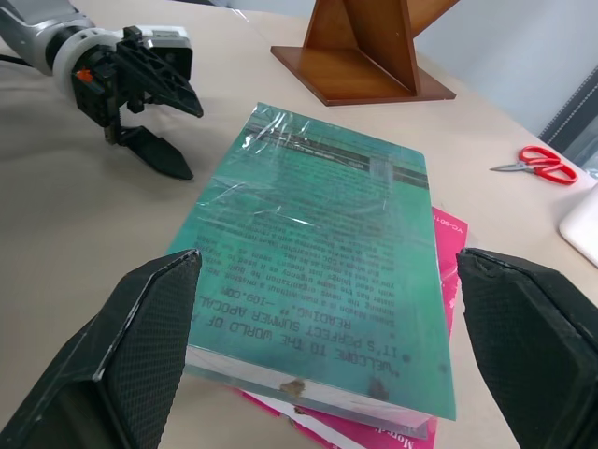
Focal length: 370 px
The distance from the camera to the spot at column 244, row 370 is 18.5 centimeters.
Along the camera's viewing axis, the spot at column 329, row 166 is 29.3 centimeters out.
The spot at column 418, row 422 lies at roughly 19.0 centimeters from the camera.
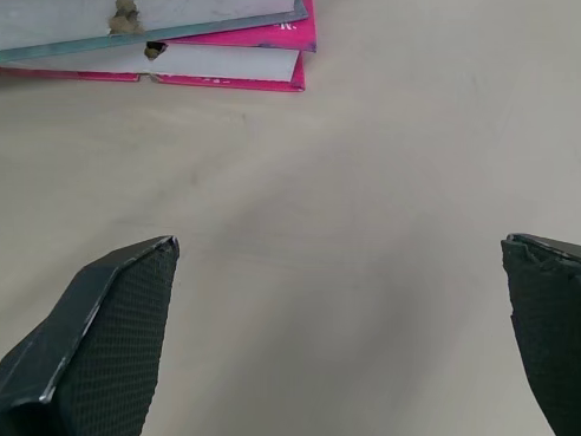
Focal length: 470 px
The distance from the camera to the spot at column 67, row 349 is 6.1 centimeters.
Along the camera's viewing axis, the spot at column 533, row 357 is 8.7 centimeters out.
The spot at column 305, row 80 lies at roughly 21.6 centimeters from the camera.
